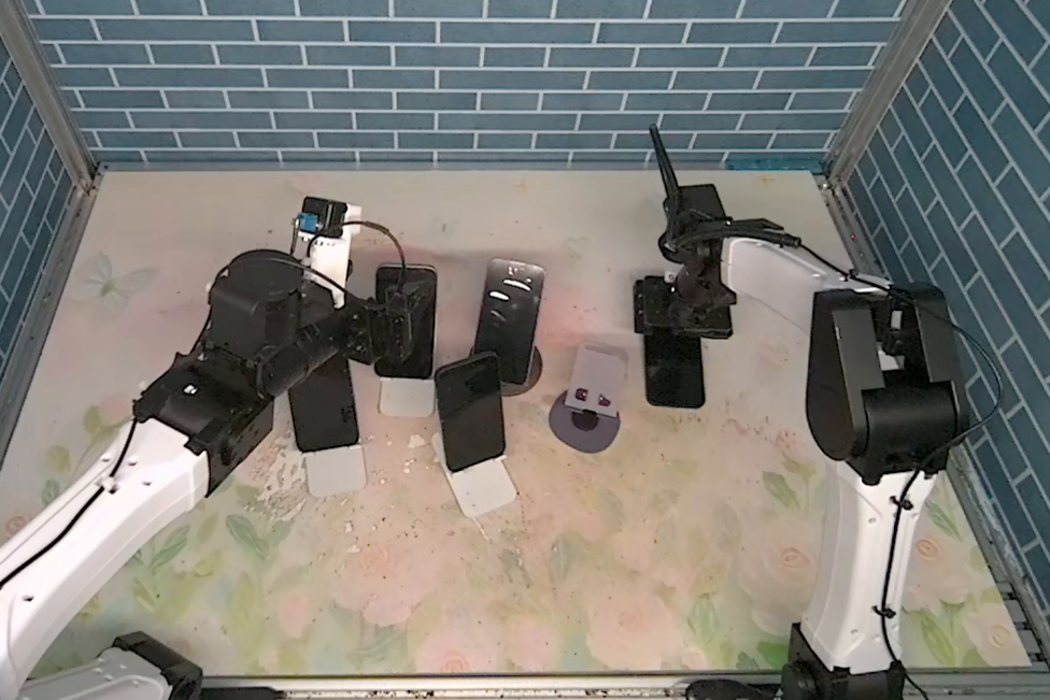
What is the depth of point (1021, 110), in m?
0.90
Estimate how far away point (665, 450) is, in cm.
94.7
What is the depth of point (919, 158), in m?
1.09
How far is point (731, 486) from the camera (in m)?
0.92
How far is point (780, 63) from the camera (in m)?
1.13
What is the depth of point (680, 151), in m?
1.27
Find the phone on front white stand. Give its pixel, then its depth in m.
(473, 430), 0.901 m
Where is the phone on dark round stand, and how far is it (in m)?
(511, 313), 0.953 m
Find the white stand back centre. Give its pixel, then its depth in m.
(410, 397), 0.980 m
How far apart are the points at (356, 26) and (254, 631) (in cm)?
74.9
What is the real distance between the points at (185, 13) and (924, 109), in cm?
101.4
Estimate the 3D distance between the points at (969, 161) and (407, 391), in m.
0.75
